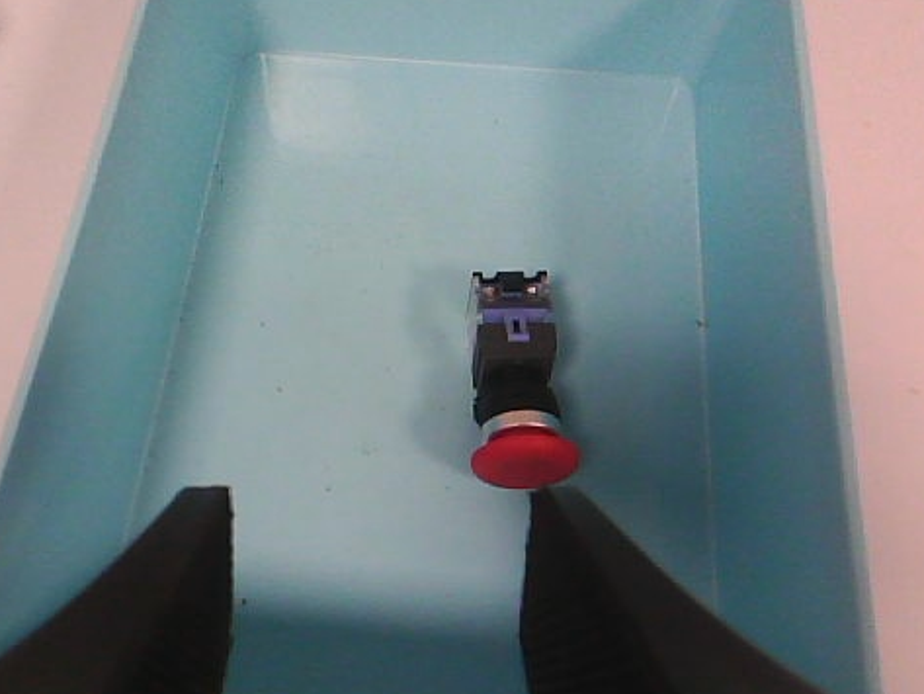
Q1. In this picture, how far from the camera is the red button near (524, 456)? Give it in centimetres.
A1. 33.3 cm.

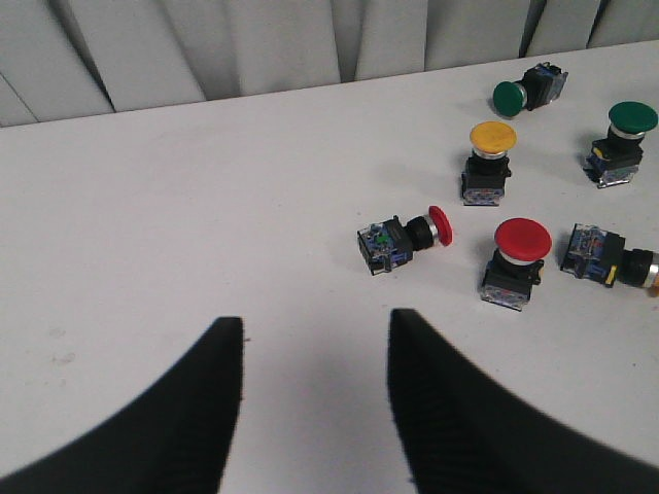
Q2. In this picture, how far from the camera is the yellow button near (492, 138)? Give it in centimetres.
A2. 42.7 cm.

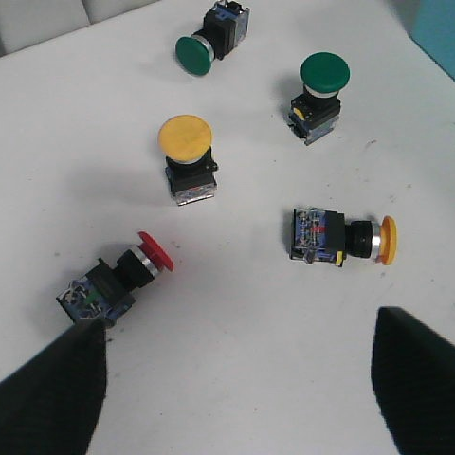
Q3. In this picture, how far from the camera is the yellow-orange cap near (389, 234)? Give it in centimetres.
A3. 34.4 cm.

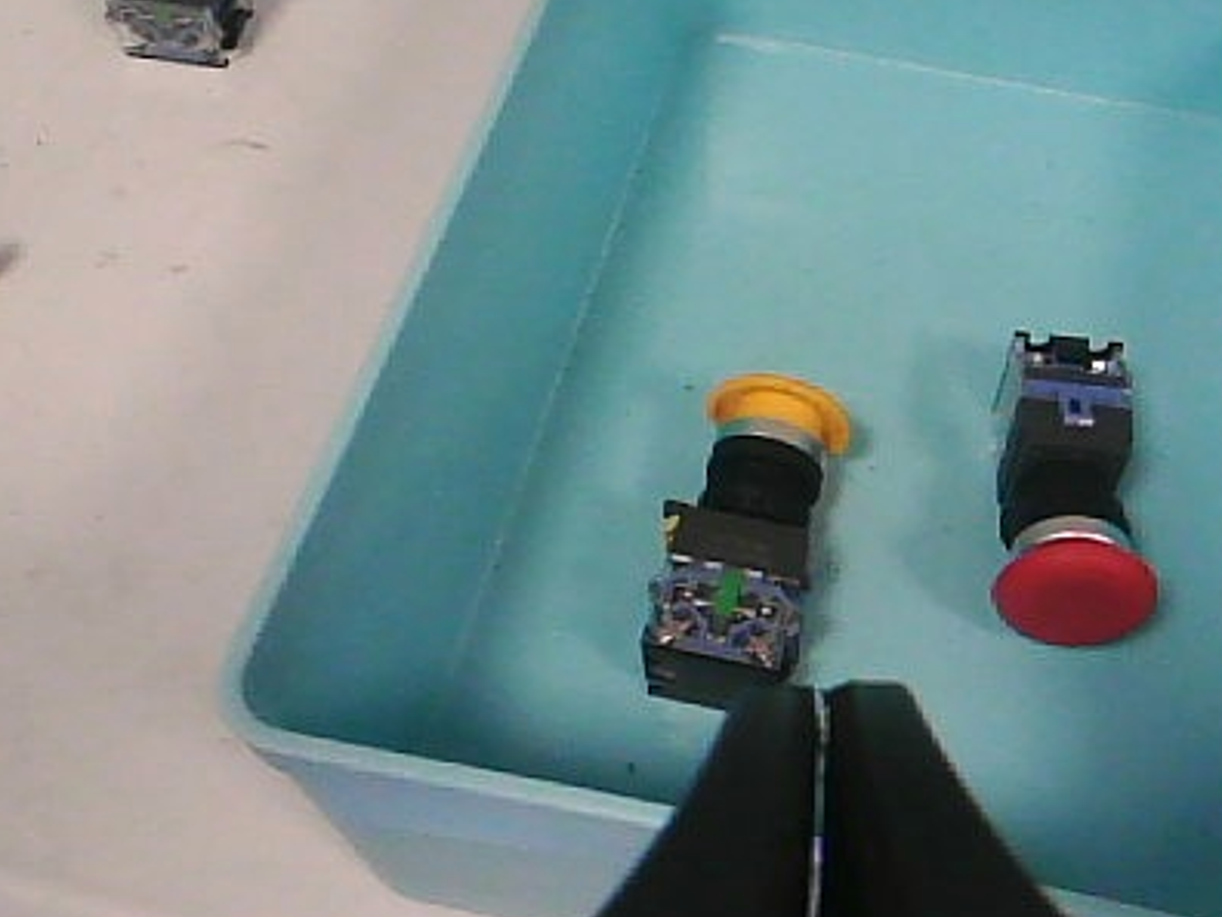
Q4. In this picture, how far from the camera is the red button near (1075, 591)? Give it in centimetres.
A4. 35.6 cm.

